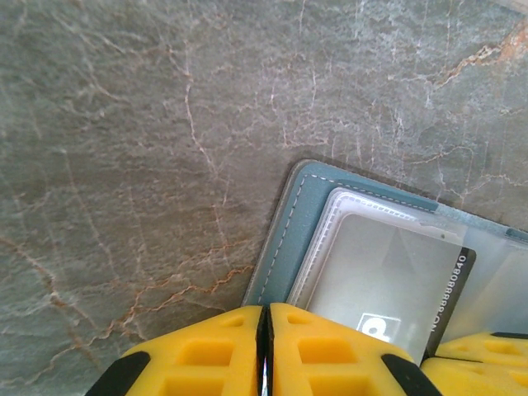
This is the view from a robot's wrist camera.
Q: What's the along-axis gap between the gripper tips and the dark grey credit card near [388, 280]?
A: It's 1.1 cm.
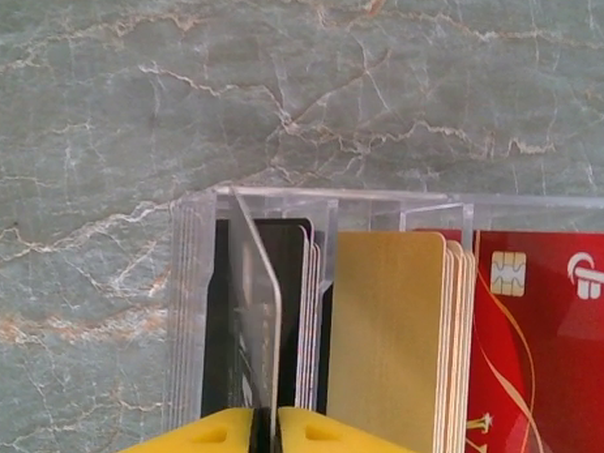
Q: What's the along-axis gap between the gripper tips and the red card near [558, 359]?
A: It's 3.0 cm.
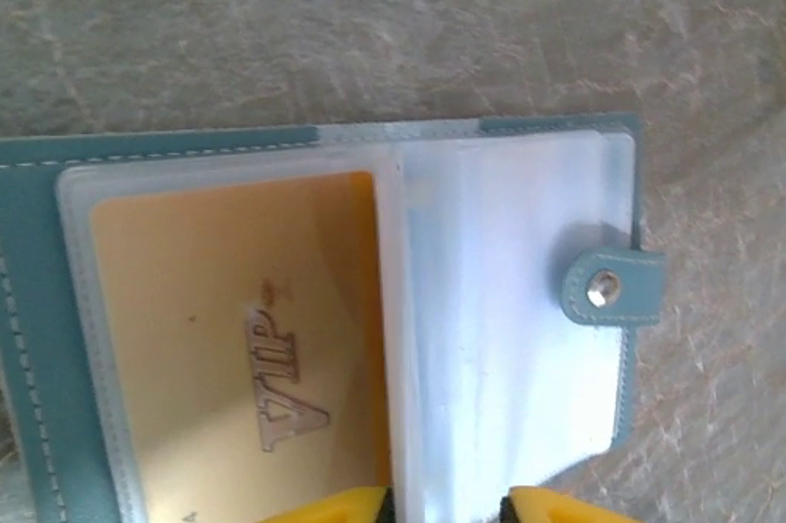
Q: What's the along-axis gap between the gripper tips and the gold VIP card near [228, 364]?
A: It's 2.5 cm.
